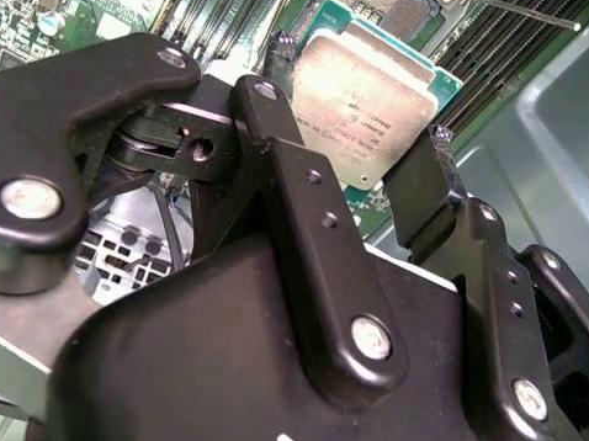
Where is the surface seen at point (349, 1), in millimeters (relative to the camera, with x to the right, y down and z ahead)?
(25, -100, 219)

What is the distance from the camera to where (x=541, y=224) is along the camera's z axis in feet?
0.664

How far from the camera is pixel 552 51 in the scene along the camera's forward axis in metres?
0.233

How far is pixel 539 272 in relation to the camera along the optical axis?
0.120 meters

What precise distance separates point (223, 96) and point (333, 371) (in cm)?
7.6

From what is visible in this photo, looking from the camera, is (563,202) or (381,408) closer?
(381,408)

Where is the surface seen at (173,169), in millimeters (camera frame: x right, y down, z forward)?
(-27, -11, 109)

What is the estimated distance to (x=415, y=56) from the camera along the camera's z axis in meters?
0.139

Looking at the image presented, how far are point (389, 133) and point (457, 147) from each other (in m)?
0.139

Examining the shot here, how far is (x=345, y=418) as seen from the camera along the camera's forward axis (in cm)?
6.5

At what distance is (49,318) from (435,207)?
0.101 metres

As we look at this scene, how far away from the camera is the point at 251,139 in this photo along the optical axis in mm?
100

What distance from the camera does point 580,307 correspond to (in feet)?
0.367

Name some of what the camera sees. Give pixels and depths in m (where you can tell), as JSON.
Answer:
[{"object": "thin locking lever", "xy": [532, 14]}, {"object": "cpu", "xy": [366, 111], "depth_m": 0.142}]

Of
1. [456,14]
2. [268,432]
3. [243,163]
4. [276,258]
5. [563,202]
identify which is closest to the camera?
[268,432]

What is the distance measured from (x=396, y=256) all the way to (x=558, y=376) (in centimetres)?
18.1

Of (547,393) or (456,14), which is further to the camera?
(456,14)

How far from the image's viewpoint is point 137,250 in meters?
0.331
